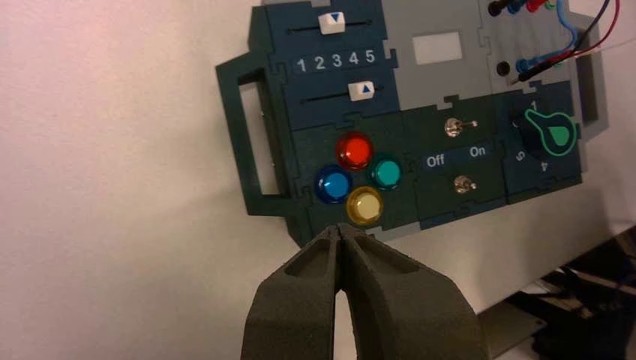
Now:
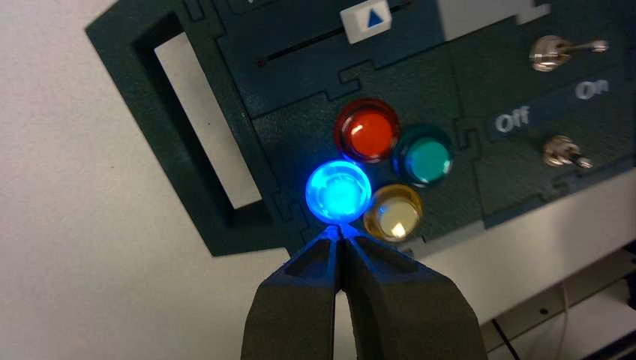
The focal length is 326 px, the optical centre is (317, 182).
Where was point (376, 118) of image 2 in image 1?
[360, 144]
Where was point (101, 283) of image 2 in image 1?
[122, 257]
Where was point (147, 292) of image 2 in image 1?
[157, 271]
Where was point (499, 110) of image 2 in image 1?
[428, 153]
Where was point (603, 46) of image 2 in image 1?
[476, 124]
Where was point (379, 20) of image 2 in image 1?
[368, 90]
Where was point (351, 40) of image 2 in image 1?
[352, 99]
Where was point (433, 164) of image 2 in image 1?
[390, 176]
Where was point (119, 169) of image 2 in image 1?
[169, 166]
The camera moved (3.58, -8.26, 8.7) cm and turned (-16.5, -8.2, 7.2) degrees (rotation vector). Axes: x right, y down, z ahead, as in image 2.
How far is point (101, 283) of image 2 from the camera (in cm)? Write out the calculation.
Match in image 1: (122, 257)
Lens distortion: small
Without the rotation = (122, 257) rotated by (16.5, 8.2, -7.2) degrees = (190, 179)
Parallax in y = 179 - 283 = -104 px
Pixels from centre = 179 - 182 = -3 px
Depth = (focal length · move down - pixels from centre · move ahead) / parallax = (326 · (-8.26) - (-3) · 8.7) / (-104) = (-2692.76 - (-26.1)) / (-104) = -2666.66 / (-104) = 25.6 cm
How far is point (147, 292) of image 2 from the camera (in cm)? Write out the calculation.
Match in image 1: (157, 271)
Lens distortion: small
Without the rotation = (157, 271) rotated by (16.5, 8.2, -7.2) degrees = (222, 188)
Parallax in y = 188 - 292 = -104 px
Pixels from centre = 188 - 182 = 6 px
Depth = (focal length · move down - pixels from centre · move ahead) / parallax = (326 · (-8.26) - 6 · 8.7) / (-104) = (-2692.76 - 52.2) / (-104) = -2744.96 / (-104) = 26.4 cm
